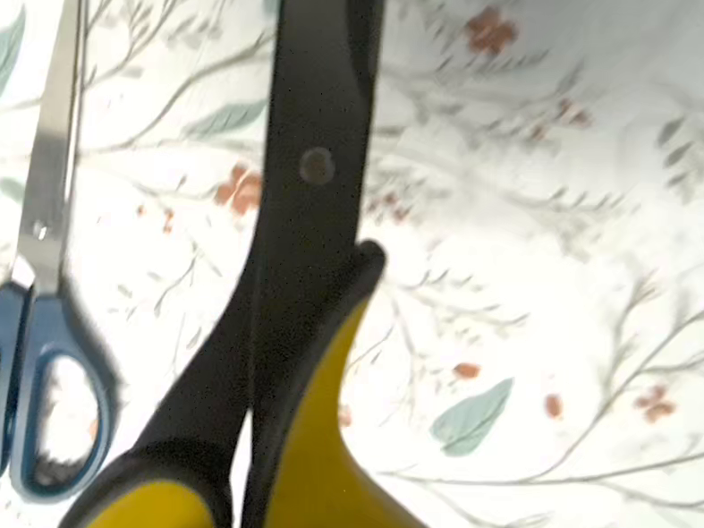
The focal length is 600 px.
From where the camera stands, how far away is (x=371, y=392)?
0.702 ft

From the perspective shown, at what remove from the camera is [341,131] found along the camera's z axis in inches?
3.15

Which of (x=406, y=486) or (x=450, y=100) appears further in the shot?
(x=406, y=486)

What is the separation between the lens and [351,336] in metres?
0.083

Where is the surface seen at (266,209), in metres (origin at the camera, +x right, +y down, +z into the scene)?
(-0.012, -0.007, 0.080)

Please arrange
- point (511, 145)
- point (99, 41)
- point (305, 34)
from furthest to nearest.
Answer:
1. point (511, 145)
2. point (99, 41)
3. point (305, 34)

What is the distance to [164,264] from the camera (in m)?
0.198

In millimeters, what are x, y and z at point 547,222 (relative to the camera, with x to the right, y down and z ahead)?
(61, -13, 210)

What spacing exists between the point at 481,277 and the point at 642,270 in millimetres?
51

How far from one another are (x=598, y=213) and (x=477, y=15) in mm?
71

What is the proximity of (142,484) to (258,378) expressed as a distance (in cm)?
2.1

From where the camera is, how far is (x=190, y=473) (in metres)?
0.082

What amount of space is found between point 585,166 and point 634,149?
0.051 feet

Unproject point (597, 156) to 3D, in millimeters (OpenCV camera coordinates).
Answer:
(76, -33, 208)

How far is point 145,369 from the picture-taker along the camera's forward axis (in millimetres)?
204

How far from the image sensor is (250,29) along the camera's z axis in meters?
0.188

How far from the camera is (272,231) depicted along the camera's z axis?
8.0 cm

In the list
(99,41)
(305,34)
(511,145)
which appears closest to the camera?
(305,34)

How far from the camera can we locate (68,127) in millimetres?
186

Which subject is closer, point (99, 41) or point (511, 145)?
point (99, 41)

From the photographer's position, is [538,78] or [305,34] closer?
[305,34]

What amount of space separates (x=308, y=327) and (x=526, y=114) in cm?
14.4

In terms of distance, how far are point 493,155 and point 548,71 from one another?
0.095 ft
